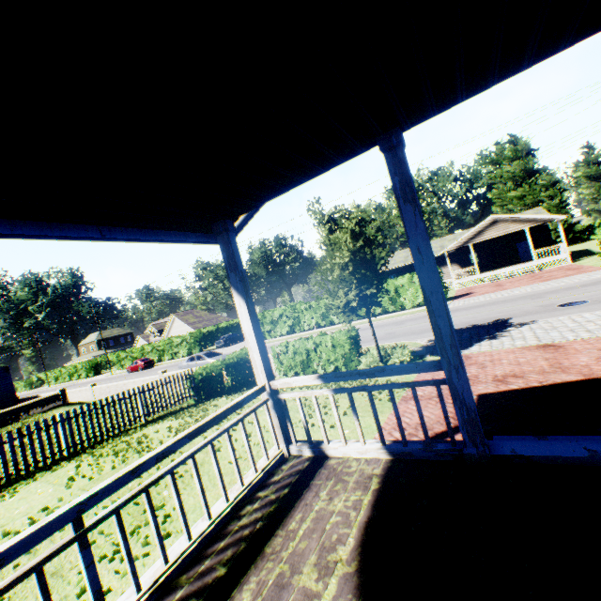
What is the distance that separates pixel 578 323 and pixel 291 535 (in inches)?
513

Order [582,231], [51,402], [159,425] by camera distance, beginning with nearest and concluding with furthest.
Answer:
[159,425]
[51,402]
[582,231]

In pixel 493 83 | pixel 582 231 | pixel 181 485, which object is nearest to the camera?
pixel 493 83

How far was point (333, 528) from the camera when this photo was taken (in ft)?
9.04

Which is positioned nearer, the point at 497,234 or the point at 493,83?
the point at 493,83

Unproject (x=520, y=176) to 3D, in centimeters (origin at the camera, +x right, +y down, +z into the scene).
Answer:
(4772, -2697, 6512)

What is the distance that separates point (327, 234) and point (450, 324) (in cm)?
914

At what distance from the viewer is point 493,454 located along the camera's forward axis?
3.02m

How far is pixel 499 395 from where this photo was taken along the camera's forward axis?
6520 mm

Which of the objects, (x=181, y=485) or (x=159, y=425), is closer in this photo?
(x=181, y=485)

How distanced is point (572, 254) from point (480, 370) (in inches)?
1581

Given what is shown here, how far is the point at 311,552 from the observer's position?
2.56 m

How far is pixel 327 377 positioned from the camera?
3848mm

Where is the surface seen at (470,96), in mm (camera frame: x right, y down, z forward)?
(1585, -1900, 2795)

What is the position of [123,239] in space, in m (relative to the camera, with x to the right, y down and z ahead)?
(-2.13, -0.73, 3.61)

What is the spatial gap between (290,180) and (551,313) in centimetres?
1512

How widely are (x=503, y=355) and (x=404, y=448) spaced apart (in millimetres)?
8285

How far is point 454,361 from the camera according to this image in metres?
3.04

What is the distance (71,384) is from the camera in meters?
54.0

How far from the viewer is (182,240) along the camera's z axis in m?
4.29

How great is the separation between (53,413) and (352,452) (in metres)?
25.7

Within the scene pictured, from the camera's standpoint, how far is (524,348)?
999 centimetres

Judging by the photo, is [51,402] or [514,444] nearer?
[514,444]
